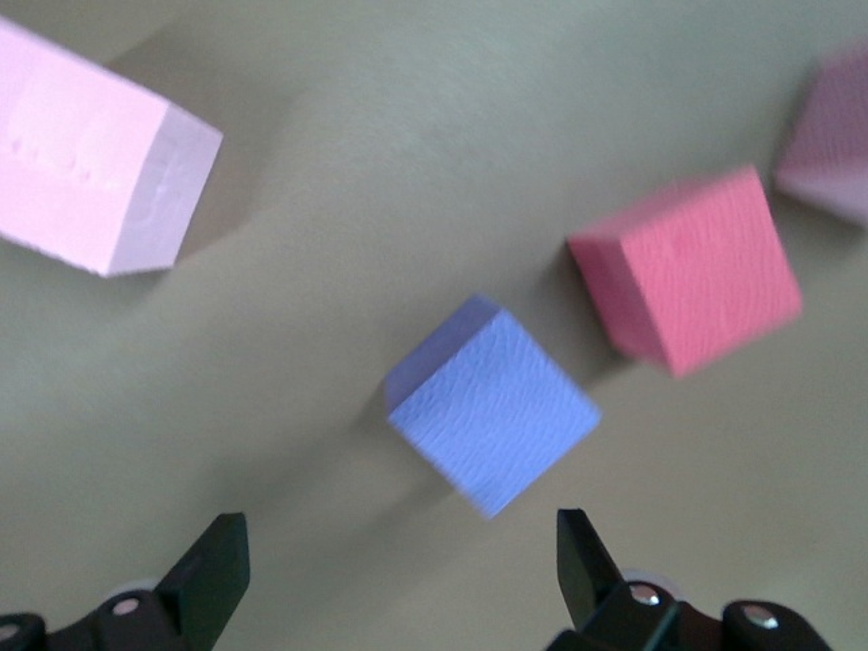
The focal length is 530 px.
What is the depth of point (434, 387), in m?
0.198
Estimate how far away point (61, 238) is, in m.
0.176
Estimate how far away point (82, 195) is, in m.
0.175
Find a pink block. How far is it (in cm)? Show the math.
Pixel: (95, 155)
Edges: (42, 252), (114, 73)
Span in the image = √((114 − 42)² + (252 − 73)²) = 193 px
Physical span ≈ 6.5 cm
Depth = focal length × physical span ÷ span in the image = 530 × 6.5 ÷ 193 = 17.8 cm
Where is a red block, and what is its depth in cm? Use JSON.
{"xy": [692, 265], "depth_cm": 20.1}
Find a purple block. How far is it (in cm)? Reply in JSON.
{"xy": [491, 404], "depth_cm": 20.1}
